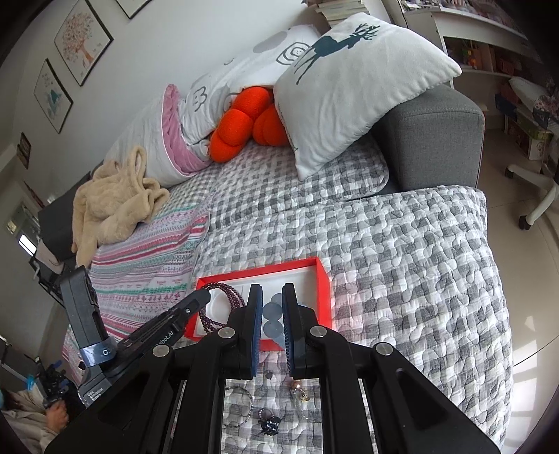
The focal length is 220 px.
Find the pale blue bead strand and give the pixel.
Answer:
[274,316]

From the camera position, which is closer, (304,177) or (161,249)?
(304,177)

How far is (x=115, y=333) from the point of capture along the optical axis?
48.9 cm

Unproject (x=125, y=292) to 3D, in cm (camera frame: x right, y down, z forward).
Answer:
(-51.2, 19.4, 59.7)

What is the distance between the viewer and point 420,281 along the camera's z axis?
20.9cm

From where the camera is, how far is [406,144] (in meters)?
0.270

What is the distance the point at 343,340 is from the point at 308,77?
45.0cm

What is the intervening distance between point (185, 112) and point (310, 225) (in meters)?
0.819

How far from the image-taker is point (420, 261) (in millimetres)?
224

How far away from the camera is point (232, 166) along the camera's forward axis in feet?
2.350

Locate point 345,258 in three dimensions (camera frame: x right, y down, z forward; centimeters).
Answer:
(9.9, 3.1, 28.3)

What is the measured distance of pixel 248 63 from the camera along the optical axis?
0.617 m

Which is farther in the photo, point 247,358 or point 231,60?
point 231,60

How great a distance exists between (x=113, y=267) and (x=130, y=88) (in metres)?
1.046

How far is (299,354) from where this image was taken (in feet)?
0.230

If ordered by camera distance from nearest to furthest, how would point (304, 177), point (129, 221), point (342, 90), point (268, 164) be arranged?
point (342, 90), point (304, 177), point (268, 164), point (129, 221)

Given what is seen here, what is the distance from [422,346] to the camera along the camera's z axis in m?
0.164

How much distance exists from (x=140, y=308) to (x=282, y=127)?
0.644m
